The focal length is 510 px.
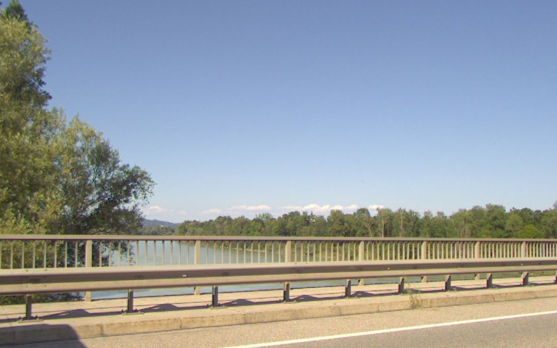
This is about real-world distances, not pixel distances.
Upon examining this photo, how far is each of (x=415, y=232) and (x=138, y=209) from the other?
762 centimetres

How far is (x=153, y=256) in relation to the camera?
840 cm

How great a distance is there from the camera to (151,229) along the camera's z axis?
8343 millimetres

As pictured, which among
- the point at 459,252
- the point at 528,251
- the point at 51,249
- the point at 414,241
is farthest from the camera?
the point at 528,251

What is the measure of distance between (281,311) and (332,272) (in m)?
1.35

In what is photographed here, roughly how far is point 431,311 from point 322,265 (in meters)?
1.86

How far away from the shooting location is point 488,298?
1016 centimetres

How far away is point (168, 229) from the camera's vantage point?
27.8ft

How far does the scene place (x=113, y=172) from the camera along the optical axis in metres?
12.9

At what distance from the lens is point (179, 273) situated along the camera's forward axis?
7.09 metres

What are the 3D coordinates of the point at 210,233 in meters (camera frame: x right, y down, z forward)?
(-1.22, 1.01, 8.92)

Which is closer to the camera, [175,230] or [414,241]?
[175,230]

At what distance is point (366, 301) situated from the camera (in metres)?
8.62

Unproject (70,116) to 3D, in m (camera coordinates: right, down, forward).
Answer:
(-6.49, -1.71, 15.67)

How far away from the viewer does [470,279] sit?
464 inches

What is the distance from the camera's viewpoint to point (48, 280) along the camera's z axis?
605cm

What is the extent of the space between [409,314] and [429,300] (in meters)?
1.50

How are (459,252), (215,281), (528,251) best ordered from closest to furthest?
(215,281) → (459,252) → (528,251)

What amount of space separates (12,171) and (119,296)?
3257mm

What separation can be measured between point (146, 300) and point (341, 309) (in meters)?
3.12

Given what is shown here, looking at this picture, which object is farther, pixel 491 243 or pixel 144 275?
pixel 491 243

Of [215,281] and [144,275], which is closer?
[144,275]

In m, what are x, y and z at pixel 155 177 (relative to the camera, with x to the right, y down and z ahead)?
(-3.32, 0.09, 13.58)
